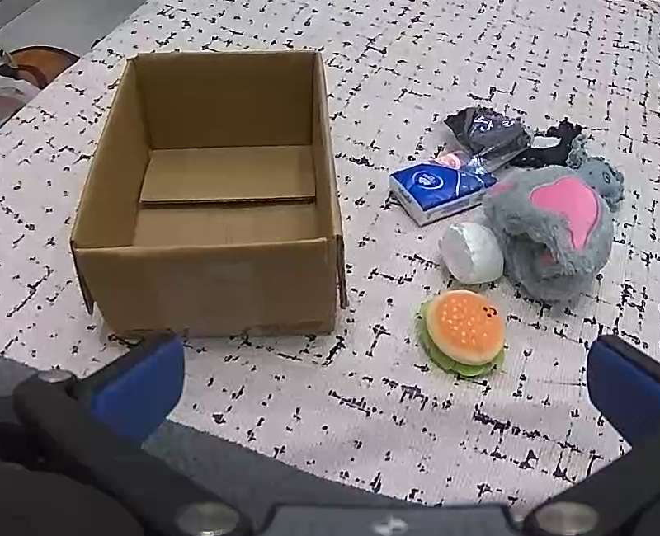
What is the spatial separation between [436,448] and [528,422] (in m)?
0.061

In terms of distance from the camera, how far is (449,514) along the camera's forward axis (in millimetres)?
64

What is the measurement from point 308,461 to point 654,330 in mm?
279

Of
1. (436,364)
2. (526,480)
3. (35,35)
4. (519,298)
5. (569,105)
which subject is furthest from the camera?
(35,35)

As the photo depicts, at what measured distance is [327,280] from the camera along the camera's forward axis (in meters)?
0.364

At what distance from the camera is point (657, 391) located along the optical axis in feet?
0.327

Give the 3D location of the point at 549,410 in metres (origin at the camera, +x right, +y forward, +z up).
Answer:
(0.139, 0.371, -0.094)

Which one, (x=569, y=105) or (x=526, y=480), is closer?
(x=526, y=480)

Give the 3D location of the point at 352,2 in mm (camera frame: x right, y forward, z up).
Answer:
(24, 694, 320)

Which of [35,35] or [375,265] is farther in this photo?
[35,35]

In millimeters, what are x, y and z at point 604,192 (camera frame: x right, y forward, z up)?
(231, 480, 60)

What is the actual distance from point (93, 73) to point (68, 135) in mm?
95

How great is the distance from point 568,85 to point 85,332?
53.2 centimetres

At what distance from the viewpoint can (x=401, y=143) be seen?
543 mm

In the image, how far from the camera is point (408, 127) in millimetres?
555

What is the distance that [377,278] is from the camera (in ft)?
1.468

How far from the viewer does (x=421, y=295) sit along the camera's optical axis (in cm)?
43.7

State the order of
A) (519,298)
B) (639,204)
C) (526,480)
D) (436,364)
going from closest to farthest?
(526,480) → (436,364) → (519,298) → (639,204)

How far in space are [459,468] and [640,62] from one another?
553mm

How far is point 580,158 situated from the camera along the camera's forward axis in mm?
493

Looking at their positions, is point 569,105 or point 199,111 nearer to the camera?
point 199,111

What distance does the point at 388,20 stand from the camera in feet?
2.217

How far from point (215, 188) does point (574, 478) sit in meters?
0.350
